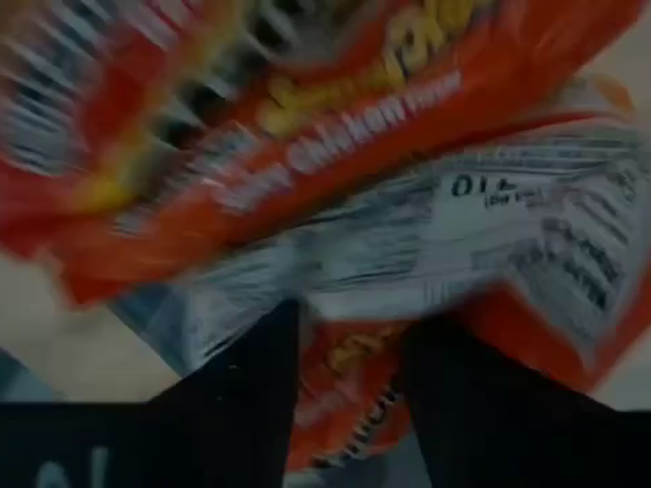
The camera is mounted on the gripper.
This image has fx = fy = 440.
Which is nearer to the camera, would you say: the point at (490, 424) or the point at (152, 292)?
point at (490, 424)
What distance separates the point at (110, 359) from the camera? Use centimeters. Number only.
27.4
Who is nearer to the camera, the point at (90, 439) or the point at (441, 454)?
point at (90, 439)
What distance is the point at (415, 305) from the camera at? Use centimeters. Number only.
9.3
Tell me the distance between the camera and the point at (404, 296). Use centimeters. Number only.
9.3
